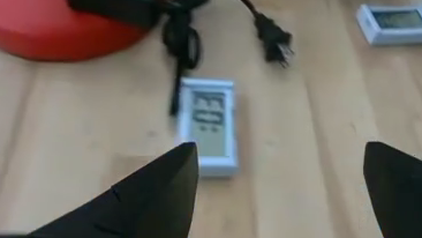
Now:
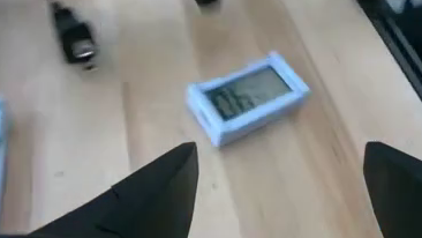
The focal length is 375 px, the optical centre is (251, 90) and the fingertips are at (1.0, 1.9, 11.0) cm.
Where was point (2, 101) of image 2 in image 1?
[234, 83]
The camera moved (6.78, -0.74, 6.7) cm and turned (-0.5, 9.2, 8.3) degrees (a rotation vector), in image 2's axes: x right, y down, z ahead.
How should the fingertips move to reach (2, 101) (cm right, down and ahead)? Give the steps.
Same point in image 1: (234, 83)
Lens distortion: small
Without the rotation = (234, 83) rotated by (0.5, -9.2, -8.3) degrees = (172, 87)
Parallax in x = 172 − 2 = 170 px
Pixels from centre = 172 − 251 = -79 px
Depth = (focal length × move right − pixels from centre × move ahead) ÷ parallax = (375 × 6.78 − (-79) × 6.7) ÷ 170 = (2542.5 − (-529.3)) ÷ 170 = 3071.8 ÷ 170 = 18.1 cm
Right of the camera = (x − centre x) × depth ÷ focal length = (2 − 251) × 18.1 ÷ 375 = -12.0 cm
Down from the camera = (y − centre y) × depth ÷ focal length = (101 − 90) × 18.1 ÷ 375 = 0.5 cm
From the fingertips = (right, down, depth) − fingertips = (-12.0, 0.5, 18.1) − (1.0, 1.9, 11.0) = (-13.0, -1.4, 7.1) cm
Between the fingers? no
